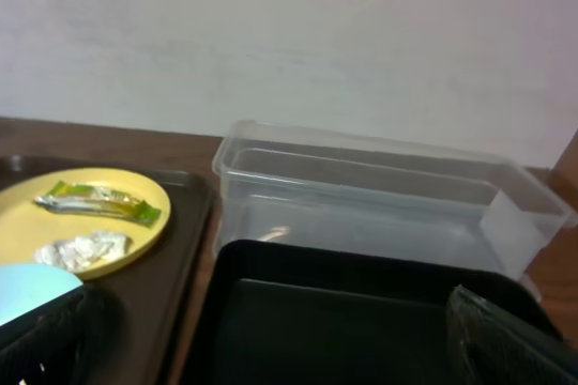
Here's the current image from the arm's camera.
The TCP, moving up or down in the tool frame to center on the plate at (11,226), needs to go 104 mm down.
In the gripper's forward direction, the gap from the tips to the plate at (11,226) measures 225 mm.
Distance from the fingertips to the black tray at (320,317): 221 mm.
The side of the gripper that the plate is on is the left.
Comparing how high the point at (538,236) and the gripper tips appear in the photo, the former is higher.
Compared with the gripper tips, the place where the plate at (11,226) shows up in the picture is higher.
